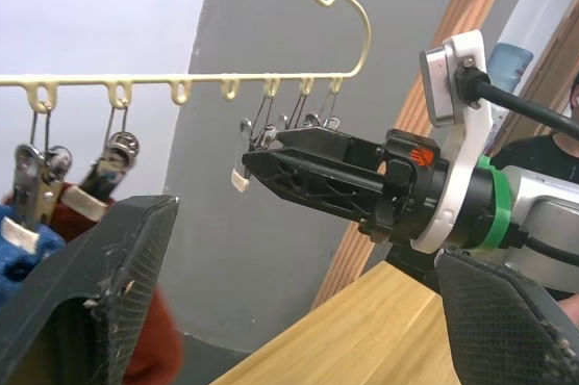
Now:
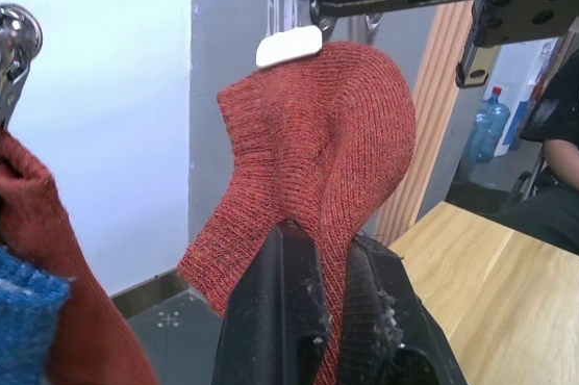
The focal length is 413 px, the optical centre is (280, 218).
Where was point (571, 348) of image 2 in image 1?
out of view
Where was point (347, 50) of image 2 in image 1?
moved
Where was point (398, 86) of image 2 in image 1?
moved
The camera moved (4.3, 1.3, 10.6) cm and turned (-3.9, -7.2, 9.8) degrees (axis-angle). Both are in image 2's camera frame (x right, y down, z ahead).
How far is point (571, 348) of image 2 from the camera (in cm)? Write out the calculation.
Match in image 1: out of view, so can't triangulate
Depth ≈ 37.7 cm
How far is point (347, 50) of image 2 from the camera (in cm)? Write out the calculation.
Match in image 1: it moved, so can't triangulate
Depth ≈ 12.2 cm
